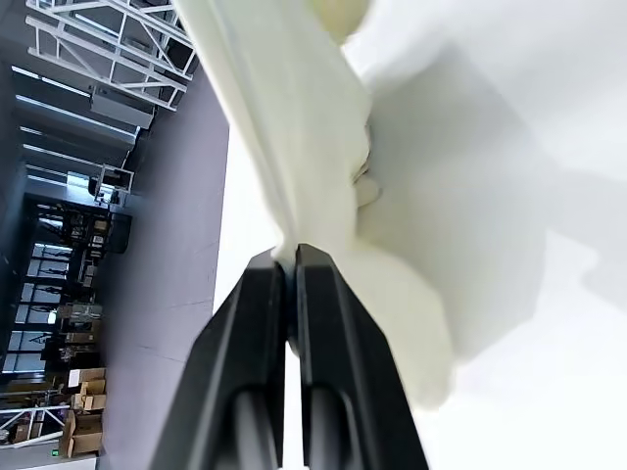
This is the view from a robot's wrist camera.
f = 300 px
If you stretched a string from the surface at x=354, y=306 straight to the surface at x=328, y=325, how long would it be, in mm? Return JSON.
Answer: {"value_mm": 8}
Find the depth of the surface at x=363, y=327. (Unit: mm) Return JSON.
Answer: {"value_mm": 62}
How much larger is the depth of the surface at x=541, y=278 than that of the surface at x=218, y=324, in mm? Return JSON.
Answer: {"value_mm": 128}
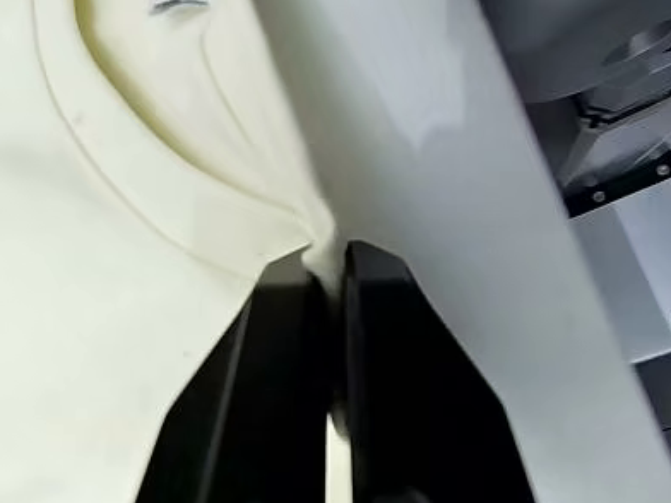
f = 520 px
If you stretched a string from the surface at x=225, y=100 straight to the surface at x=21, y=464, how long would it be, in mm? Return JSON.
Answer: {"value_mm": 108}
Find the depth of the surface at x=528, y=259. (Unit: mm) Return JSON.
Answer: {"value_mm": 103}
